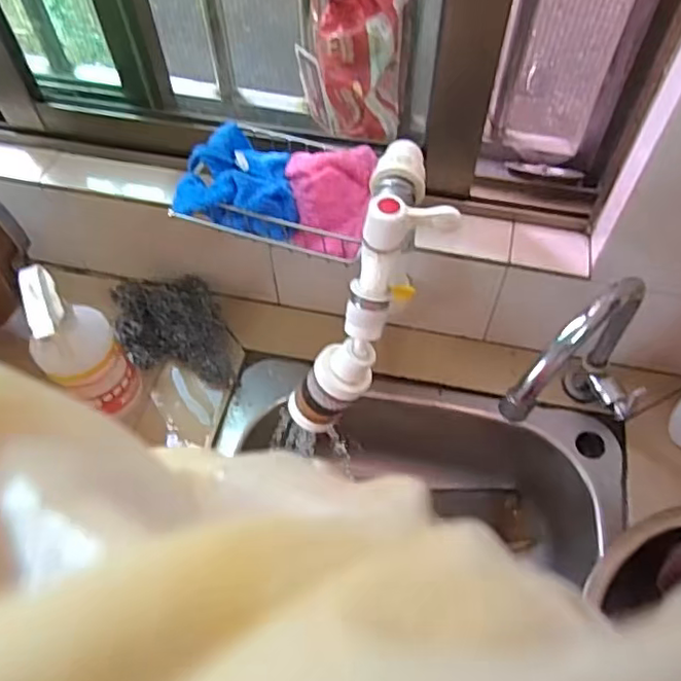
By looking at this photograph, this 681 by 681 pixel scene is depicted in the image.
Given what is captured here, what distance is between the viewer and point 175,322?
0.699 m

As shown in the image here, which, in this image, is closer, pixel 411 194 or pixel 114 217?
pixel 411 194

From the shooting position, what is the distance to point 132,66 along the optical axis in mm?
608

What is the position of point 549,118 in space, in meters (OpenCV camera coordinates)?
(0.431, -0.457, 1.242)

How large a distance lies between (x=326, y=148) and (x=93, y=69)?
1.242ft

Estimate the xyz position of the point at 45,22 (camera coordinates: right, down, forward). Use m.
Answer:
(-0.334, -0.362, 0.703)

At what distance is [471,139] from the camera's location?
0.567m

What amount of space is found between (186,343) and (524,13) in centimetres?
47.9

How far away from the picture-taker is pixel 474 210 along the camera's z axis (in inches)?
24.51

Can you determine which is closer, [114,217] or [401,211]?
[401,211]

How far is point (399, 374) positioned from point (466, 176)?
23.1cm

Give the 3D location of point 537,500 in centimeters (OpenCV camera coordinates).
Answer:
(24.2, 19.5, 75.7)

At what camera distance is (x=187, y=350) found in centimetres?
69.6

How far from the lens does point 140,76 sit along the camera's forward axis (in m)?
0.613

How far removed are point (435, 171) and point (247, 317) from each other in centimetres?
29.7

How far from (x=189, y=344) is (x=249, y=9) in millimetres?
858

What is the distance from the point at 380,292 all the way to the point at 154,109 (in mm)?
378

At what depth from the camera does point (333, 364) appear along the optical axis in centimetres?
44.7

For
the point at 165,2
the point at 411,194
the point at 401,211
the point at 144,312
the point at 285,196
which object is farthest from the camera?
the point at 165,2

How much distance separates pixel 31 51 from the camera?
718mm

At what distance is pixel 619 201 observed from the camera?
1.760ft

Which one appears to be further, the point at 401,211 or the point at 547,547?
the point at 547,547

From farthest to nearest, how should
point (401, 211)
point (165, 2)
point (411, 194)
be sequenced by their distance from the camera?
point (165, 2) > point (411, 194) > point (401, 211)
